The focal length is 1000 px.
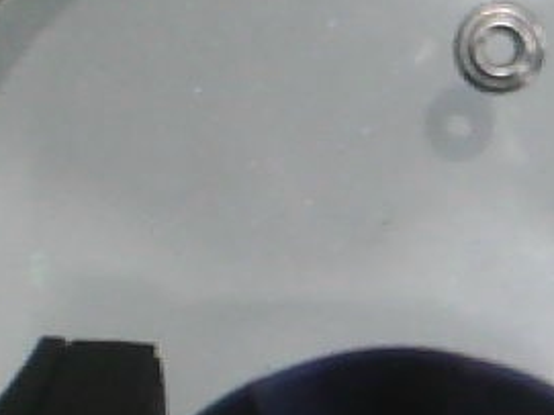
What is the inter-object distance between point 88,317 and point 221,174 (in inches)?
1.30

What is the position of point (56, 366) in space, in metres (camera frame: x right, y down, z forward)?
(-0.021, 0.016, 0.103)

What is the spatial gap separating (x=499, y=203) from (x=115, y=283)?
2.42 inches

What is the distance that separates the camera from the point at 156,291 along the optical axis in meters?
0.162

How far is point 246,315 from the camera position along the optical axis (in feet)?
0.529

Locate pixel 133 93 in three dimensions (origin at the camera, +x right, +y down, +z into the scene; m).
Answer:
(-0.021, -0.017, 0.152)

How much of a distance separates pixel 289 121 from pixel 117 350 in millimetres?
55

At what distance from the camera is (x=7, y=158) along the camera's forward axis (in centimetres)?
15.9

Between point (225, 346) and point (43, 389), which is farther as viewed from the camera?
point (225, 346)

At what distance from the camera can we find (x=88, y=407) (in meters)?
0.098

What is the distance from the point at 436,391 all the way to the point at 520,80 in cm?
6.1

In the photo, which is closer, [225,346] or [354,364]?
[354,364]

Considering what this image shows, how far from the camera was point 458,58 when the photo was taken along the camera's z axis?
14.2 cm

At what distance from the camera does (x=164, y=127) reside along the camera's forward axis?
0.501 feet

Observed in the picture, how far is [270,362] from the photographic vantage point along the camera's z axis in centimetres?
16.3

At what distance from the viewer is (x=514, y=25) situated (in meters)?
0.139

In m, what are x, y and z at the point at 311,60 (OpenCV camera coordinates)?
(0.005, -0.021, 0.146)

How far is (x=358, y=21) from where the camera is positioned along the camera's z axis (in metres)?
0.143

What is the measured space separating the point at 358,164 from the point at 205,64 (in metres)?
0.027

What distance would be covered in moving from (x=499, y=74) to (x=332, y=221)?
3.4 cm
